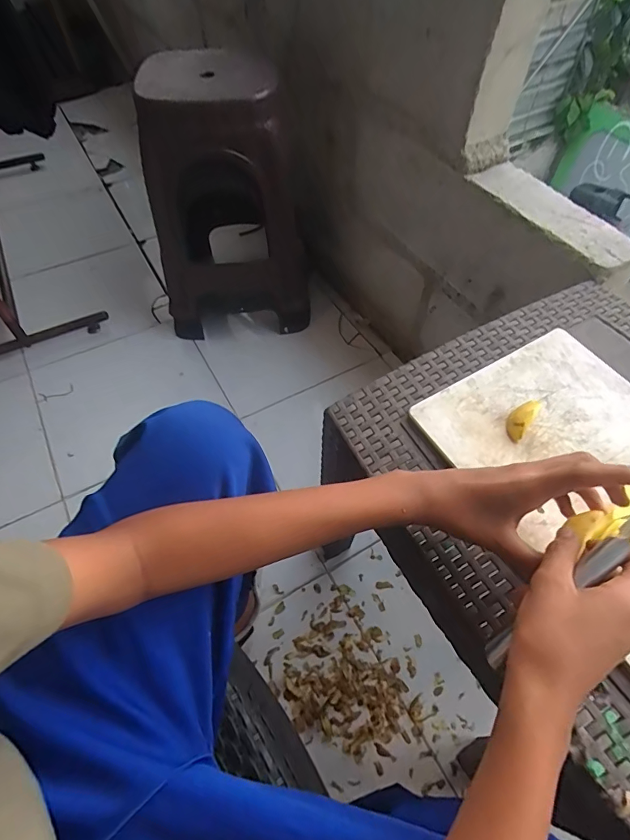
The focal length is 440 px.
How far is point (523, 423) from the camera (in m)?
0.448
